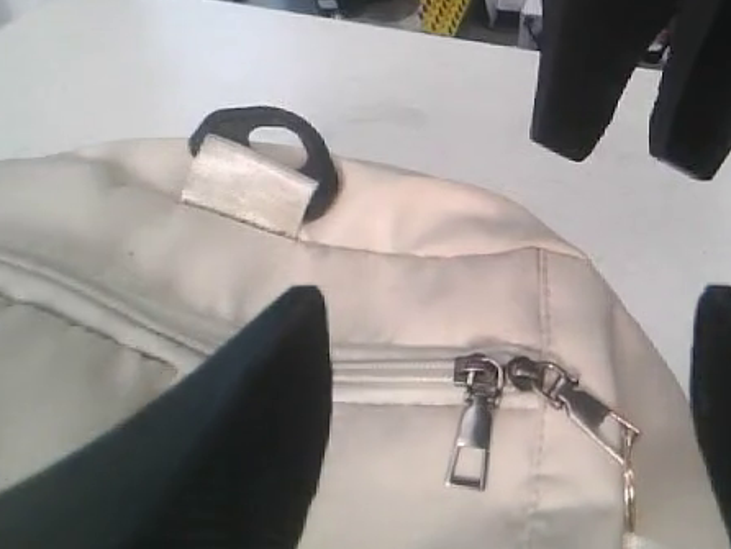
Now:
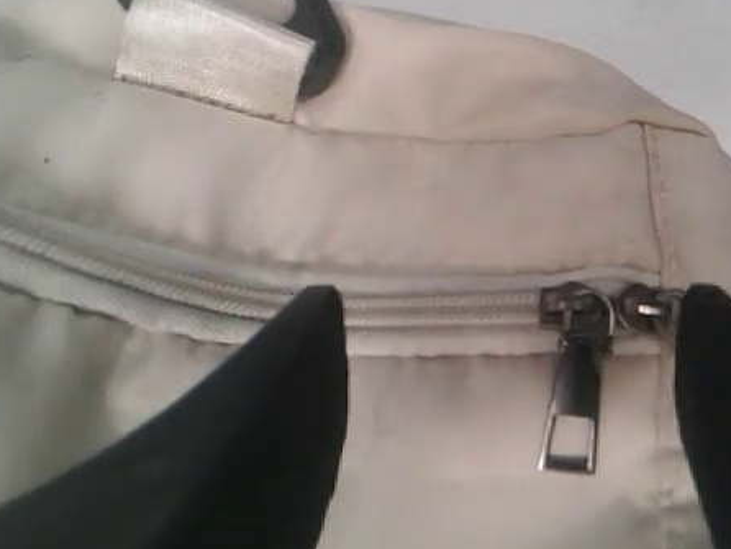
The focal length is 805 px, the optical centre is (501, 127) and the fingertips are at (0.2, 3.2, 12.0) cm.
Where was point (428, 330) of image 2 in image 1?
[379, 385]
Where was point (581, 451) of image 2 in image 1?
[475, 473]
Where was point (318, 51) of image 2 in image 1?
[319, 189]
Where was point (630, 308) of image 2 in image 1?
[514, 372]
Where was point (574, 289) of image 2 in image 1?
[478, 357]
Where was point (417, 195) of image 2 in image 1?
[379, 293]
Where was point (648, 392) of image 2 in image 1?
[526, 434]
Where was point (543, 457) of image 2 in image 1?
[449, 476]
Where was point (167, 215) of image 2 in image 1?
[207, 297]
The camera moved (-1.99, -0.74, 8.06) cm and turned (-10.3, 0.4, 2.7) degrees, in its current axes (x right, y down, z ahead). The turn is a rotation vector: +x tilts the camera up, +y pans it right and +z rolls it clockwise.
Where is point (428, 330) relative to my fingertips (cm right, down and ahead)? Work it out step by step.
In image 1: (379, 385)
Lens distortion: small
Corrected for the turn = (379, 385) rotated by (10.3, -0.4, -2.7) degrees = (387, 238)
Disparity in y = 238 - 330 = -92 px
Pixels from centre = 238 - 127 = 111 px
Depth = (focal length · move down - pixels from centre · move ahead) / disparity = (805 · (-0.74) - 111 · 8.06) / (-92) = (-595.7 - 894.66) / (-92) = -1490.36 / (-92) = 16.2 cm
Right of the camera = (x - centre x) · depth / focal length = (428 - 501) · 16.2 / 805 = -1.5 cm
Down from the camera = (y - centre y) · depth / focal length = (330 - 127) · 16.2 / 805 = 4.1 cm
From the fingertips = (right, down, depth) - fingertips = (-1.5, 4.1, 16.2) - (0.2, 3.2, 12.0) = (-1.7, 0.9, 4.2) cm
Between the fingers? no
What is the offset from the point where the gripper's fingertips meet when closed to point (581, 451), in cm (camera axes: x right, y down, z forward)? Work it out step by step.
In image 1: (475, 473)
Lens distortion: small
Corrected for the turn = (475, 473) rotated by (10.3, -0.4, -2.7) degrees = (483, 313)
Disparity in y = 313 - 451 = -138 px
Pixels from centre = 313 - 127 = 186 px
Depth = (focal length · move down - pixels from centre · move ahead) / disparity = (805 · (-0.74) - 186 · 8.06) / (-138) = (-595.7 - 1499.16) / (-138) = -2094.86 / (-138) = 15.2 cm
Right of the camera = (x - centre x) · depth / focal length = (581 - 501) · 15.2 / 805 = 1.5 cm
Down from the camera = (y - centre y) · depth / focal length = (451 - 127) · 15.2 / 805 = 6.1 cm
From the fingertips = (right, down, depth) - fingertips = (1.5, 6.1, 15.2) - (0.2, 3.2, 12.0) = (1.3, 2.9, 3.2) cm
Between the fingers? no
